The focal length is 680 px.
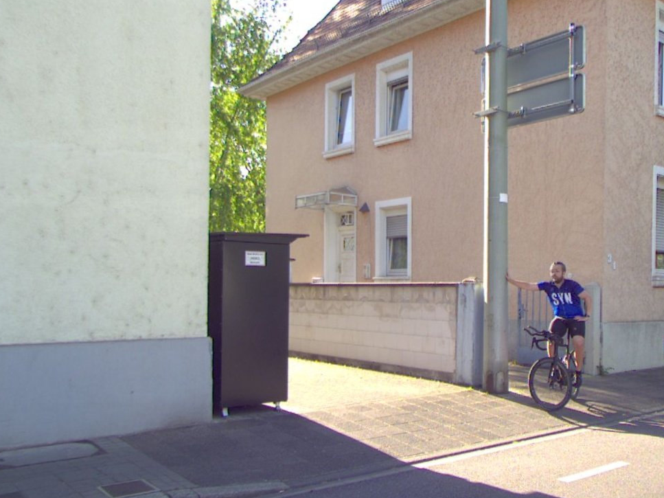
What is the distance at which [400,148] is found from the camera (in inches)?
643

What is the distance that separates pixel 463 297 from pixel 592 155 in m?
4.26

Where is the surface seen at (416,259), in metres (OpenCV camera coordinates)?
(1.98, 0.25, 15.74)

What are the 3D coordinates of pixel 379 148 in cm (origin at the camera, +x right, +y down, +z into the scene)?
(119, -238, 1700)

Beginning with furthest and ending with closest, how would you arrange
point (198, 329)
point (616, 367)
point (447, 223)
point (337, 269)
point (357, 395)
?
1. point (337, 269)
2. point (447, 223)
3. point (616, 367)
4. point (357, 395)
5. point (198, 329)

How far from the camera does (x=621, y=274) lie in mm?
12104

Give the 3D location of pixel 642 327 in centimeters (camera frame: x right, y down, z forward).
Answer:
(583, 142, 1239)

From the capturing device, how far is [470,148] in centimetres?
1457

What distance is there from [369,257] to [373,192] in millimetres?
1576

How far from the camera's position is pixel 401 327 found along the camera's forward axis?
11.0m

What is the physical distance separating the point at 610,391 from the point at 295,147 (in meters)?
12.5

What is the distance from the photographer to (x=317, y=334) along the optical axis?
1293 centimetres

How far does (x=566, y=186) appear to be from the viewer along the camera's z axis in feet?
41.2

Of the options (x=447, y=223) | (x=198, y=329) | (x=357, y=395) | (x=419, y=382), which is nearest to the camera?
(x=198, y=329)

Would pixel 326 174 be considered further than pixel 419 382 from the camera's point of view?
Yes

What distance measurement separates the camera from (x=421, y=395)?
872 centimetres

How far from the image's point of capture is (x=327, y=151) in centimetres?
1865

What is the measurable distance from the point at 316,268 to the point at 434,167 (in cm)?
518

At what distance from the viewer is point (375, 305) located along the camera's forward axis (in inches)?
456

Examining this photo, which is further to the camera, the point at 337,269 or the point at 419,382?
the point at 337,269

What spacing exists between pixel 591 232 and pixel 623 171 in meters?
1.23

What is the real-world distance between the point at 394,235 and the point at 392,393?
333 inches

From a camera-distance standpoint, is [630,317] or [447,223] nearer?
[630,317]
